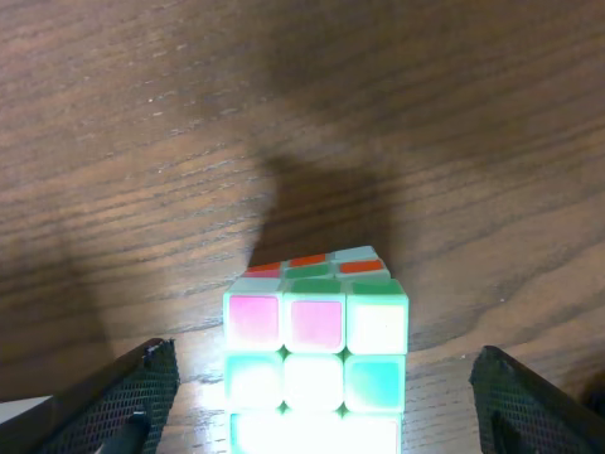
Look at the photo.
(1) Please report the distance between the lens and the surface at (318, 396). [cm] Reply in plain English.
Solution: The surface at (318, 396) sits 12.5 cm from the camera.
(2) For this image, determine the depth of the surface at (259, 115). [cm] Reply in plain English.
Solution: The z-distance from the camera to the surface at (259, 115) is 17.0 cm.
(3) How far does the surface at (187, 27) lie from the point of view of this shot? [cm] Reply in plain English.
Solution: In camera coordinates, the surface at (187, 27) has a depth of 16.8 cm.
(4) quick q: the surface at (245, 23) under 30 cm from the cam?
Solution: Yep.
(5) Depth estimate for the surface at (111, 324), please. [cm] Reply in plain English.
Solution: In camera coordinates, the surface at (111, 324) has a depth of 18.9 cm.
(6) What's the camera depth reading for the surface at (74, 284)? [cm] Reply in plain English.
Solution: Along the camera's viewing axis, the surface at (74, 284) is 18.8 cm out.
